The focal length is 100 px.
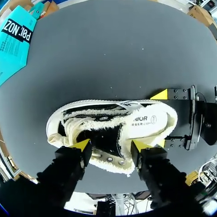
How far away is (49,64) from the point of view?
192mm

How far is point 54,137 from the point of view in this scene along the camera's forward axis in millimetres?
135

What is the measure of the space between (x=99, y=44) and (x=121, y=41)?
5.1cm

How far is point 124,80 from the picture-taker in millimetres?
188

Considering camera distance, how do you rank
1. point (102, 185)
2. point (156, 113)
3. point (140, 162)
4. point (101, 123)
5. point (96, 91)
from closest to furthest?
point (140, 162) → point (101, 123) → point (156, 113) → point (96, 91) → point (102, 185)

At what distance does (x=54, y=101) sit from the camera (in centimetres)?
20.2

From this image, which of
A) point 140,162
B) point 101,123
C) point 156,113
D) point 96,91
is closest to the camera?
point 140,162

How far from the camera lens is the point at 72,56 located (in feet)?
0.61

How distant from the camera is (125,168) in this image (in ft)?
0.35

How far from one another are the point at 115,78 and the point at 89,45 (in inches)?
4.06

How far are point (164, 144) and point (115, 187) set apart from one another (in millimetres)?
220

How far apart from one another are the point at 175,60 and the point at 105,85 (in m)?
0.19

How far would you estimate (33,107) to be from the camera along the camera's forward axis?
20.9cm

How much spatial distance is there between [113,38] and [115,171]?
0.834ft

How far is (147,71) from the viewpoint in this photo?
0.598 ft

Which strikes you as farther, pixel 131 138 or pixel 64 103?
pixel 64 103

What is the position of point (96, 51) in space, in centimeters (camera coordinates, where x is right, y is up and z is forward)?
(-2.8, 12.6, 18.3)

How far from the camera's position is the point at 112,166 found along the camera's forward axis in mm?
111

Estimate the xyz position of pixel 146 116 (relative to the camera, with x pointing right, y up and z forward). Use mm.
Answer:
(71, -15, 169)

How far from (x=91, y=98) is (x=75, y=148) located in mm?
124

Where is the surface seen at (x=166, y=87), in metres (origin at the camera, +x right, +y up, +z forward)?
(0.130, 0.047, 0.184)

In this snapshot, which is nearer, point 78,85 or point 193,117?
point 193,117

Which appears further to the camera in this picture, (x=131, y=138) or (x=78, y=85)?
(x=78, y=85)
